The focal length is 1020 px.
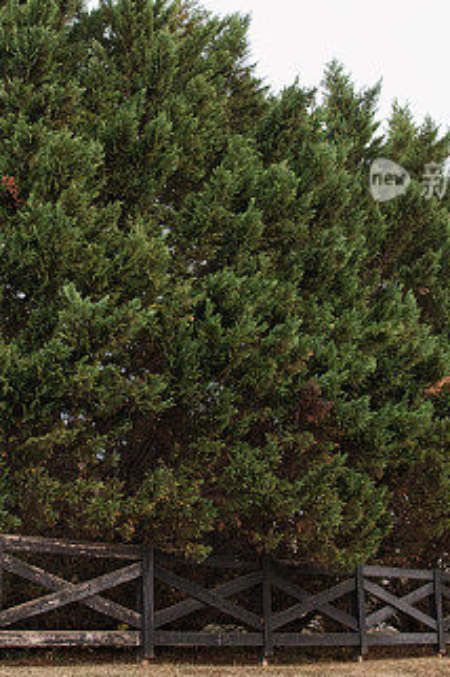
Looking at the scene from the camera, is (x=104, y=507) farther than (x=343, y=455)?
No

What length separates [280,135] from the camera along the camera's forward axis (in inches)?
700

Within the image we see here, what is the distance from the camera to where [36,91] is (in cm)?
1368

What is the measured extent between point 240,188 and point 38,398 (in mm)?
5129

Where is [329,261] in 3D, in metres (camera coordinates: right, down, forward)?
(1.67, -1.27, 16.67)

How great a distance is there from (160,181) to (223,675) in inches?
261

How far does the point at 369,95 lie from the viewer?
2154cm

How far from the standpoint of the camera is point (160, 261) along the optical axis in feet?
44.5

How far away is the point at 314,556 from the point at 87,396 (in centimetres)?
479

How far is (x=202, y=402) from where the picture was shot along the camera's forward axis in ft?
47.7

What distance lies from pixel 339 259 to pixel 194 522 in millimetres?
5309

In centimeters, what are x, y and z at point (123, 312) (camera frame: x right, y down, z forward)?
(-128, -34, 1278)

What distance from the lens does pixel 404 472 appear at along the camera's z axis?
1797 cm

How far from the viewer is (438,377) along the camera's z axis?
1897 cm

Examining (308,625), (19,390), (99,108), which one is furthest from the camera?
(308,625)

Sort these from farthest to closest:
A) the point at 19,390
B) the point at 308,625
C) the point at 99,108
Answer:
1. the point at 308,625
2. the point at 99,108
3. the point at 19,390

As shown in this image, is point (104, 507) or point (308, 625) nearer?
point (104, 507)

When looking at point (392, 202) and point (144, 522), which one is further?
point (392, 202)

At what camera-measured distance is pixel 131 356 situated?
14.2 meters

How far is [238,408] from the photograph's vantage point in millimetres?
15271

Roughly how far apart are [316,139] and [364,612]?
311 inches

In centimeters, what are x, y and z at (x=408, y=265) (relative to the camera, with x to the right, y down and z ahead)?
(367, -150, 2081)

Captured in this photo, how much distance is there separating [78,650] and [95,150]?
6.62 metres
